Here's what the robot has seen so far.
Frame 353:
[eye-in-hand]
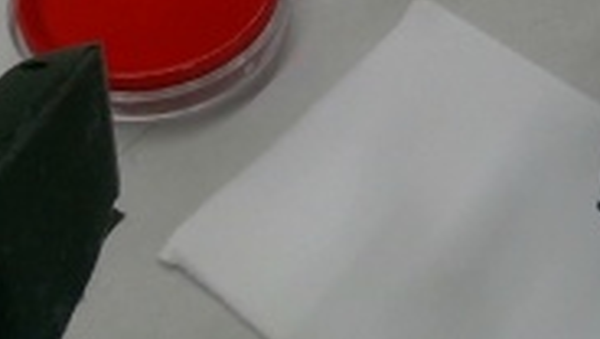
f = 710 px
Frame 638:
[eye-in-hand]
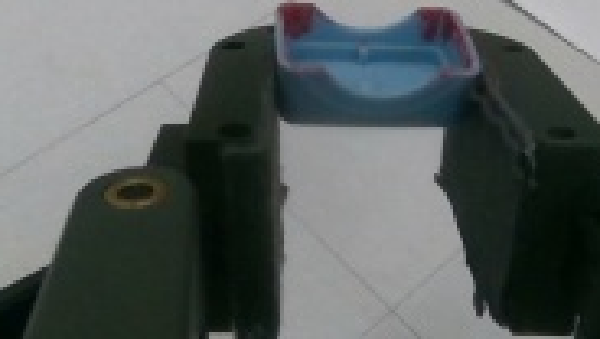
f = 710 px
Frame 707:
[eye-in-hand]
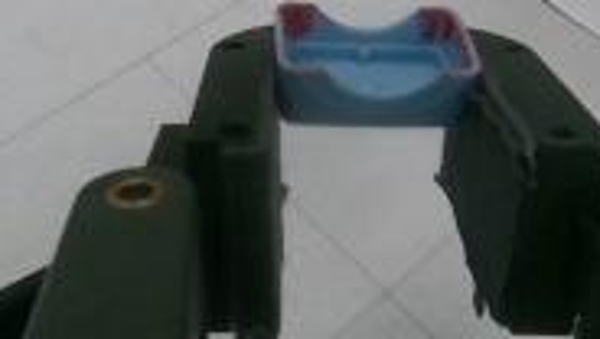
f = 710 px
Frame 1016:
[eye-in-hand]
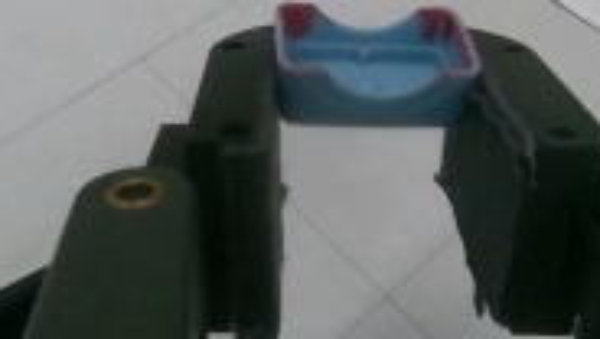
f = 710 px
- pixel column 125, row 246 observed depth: 6.9cm
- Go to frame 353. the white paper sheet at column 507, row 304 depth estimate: 16.4cm
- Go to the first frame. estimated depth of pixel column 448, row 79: 19.9cm
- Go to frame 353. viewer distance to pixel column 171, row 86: 18.7cm
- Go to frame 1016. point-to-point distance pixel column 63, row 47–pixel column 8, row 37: 1.7cm
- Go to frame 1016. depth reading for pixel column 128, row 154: 17.3cm
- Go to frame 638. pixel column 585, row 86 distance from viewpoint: 19.4cm
